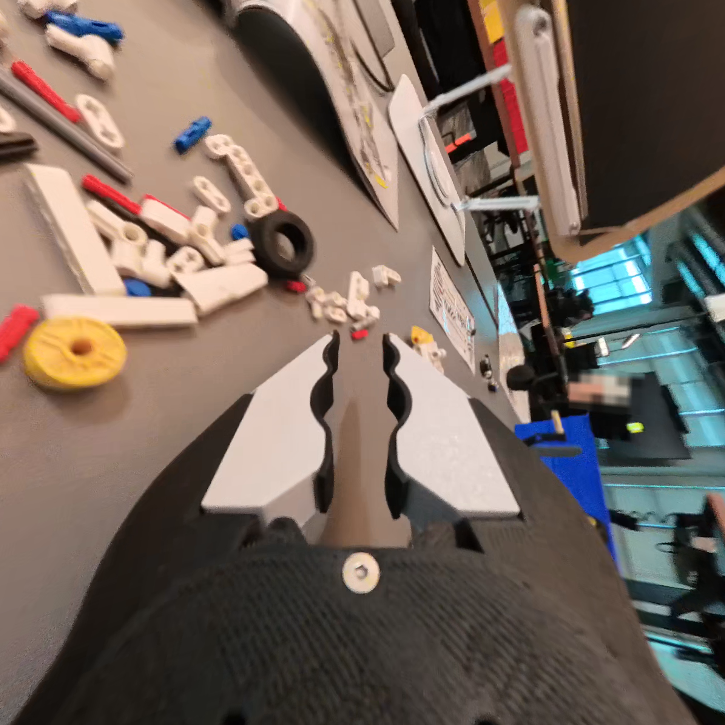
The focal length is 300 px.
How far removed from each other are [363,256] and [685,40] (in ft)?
1.149

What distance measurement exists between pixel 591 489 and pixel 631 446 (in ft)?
20.635

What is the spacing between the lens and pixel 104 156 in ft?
0.326

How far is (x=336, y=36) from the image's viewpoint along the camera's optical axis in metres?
0.213

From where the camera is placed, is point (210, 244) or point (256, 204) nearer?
point (210, 244)

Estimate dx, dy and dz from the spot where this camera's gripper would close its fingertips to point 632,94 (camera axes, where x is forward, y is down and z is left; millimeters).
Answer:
(132, -237, -253)

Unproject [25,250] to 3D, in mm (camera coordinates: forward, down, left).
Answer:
(83, -31, 92)

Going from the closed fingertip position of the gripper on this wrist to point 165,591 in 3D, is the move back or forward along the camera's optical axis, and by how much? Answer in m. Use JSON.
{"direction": "back", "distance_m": 0.102}

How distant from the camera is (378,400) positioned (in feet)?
0.693

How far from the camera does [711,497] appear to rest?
120.1cm

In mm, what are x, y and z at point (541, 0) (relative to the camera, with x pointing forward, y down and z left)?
(241, -286, -141)

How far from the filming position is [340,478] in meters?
0.166

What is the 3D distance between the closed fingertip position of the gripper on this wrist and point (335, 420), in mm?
53

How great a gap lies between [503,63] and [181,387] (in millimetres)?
1743

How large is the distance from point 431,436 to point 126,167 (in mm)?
133

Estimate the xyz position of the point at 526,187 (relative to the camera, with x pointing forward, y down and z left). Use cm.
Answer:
(417.4, -240.1, -224.6)

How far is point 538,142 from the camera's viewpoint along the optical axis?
304 mm

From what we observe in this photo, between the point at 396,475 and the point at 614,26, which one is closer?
the point at 396,475

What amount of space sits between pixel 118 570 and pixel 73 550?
1.78 inches

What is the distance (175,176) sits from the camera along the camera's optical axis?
0.122 meters

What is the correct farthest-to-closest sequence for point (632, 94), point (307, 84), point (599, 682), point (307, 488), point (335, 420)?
point (632, 94) > point (307, 84) > point (335, 420) > point (307, 488) > point (599, 682)

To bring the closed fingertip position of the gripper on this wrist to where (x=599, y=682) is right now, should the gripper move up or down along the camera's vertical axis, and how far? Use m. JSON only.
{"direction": "down", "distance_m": 0.056}

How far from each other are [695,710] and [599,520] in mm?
1685

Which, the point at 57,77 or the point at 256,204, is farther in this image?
the point at 256,204

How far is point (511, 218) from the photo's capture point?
437.8 centimetres

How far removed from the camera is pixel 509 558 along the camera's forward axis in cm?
5.5

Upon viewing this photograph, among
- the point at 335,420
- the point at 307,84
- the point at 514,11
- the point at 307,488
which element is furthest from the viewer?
the point at 514,11
